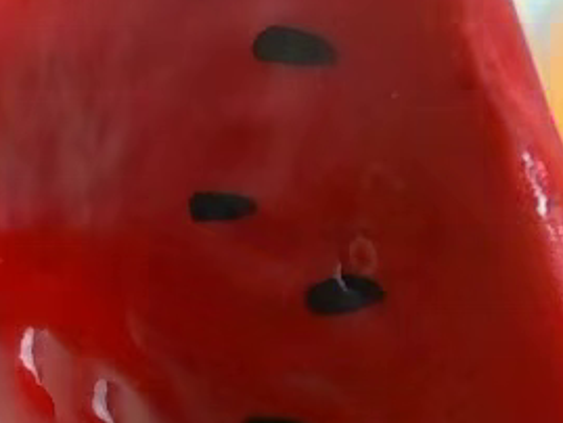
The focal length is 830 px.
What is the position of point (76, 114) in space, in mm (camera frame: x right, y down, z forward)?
(-19, -9, 74)

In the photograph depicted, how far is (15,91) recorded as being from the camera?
0.080 meters

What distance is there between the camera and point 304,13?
6.1 centimetres

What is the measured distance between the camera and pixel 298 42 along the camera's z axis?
61mm

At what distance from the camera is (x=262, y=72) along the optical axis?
63 mm

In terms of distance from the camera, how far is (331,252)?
0.063m

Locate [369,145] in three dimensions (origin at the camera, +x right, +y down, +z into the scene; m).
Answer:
(0.006, -0.005, 0.061)

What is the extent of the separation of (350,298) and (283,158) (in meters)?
0.012

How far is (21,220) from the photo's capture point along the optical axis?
83mm

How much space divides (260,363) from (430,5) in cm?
3.0

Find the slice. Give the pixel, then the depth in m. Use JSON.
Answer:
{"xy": [317, 233], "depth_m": 0.063}

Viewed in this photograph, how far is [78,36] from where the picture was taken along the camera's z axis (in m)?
0.073

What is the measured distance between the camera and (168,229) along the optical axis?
0.069 meters

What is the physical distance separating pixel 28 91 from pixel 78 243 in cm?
1.6
